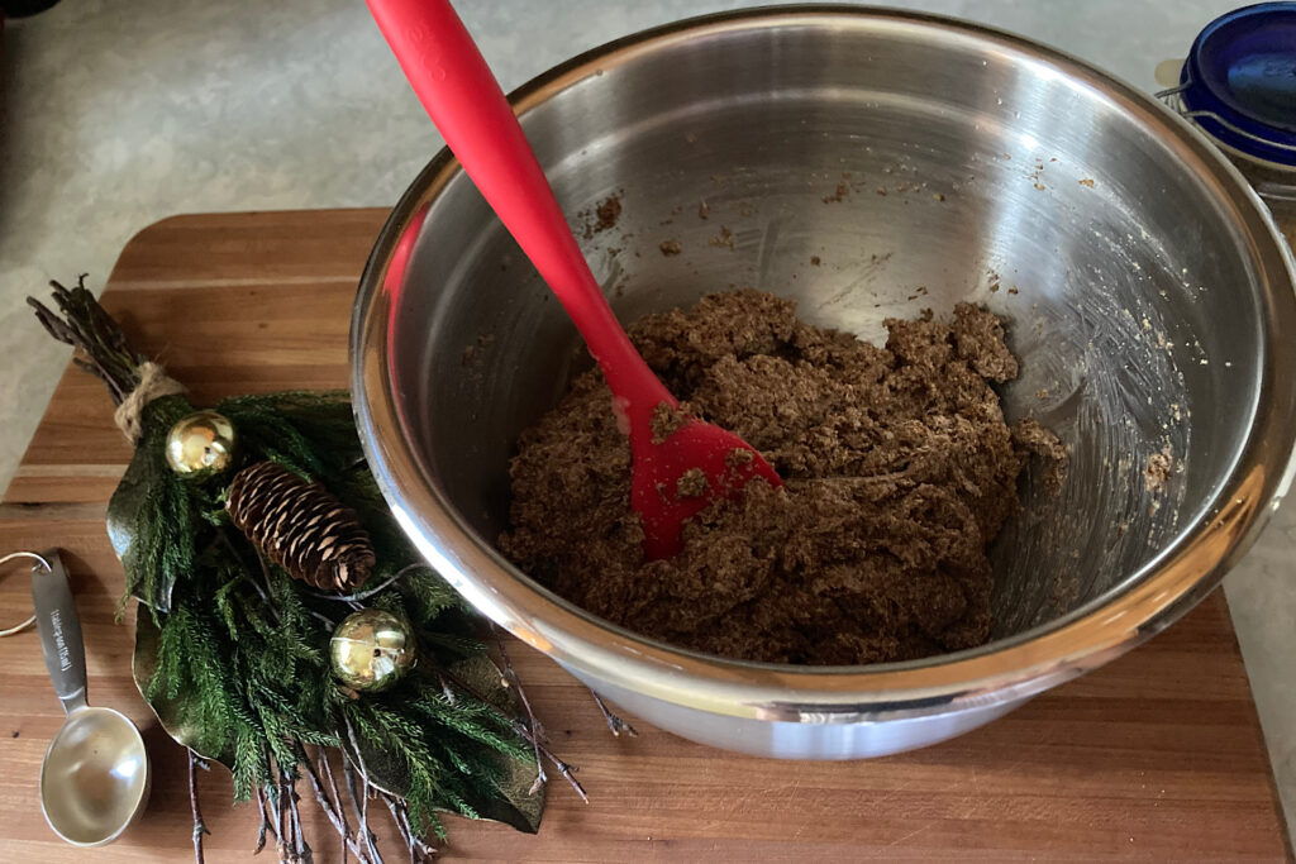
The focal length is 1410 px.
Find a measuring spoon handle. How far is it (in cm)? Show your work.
Location: (60, 631)
Endpoints: (46, 553), (74, 710)
Size in the image = sqrt((74 - 46)^2 + (710 - 553)^2) = 159 px
Physical size: about 6.5 cm
Distance from the camera = focal length * physical size / size in the image = 1410 * 6.5 / 159 = 57.6 cm
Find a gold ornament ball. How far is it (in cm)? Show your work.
Location: (371, 650)
Endpoints: (333, 667), (410, 633)
Size in the image = sqrt((410 - 333)^2 + (667 - 633)^2) = 84 px
Physical size: about 3.1 cm
Distance from the camera = focal length * physical size / size in the image = 1410 * 3.1 / 84 = 52.0 cm
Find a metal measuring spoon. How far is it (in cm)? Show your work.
Location: (89, 735)
Endpoints: (47, 553), (106, 841)
Size in the image = sqrt((106 - 47)^2 + (841 - 553)^2) = 294 px
Physical size: about 11.5 cm
Distance from the camera = focal length * physical size / size in the image = 1410 * 11.5 / 294 = 55.2 cm
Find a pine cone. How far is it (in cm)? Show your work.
Location: (301, 528)
Endpoints: (234, 477), (367, 577)
Size in the image = sqrt((367 - 234)^2 + (577 - 477)^2) = 166 px
Physical size: about 6.3 cm
Distance from the camera = focal length * physical size / size in the image = 1410 * 6.3 / 166 = 53.5 cm
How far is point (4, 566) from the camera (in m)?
0.62
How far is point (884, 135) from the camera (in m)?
0.57
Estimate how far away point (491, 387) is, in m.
0.56
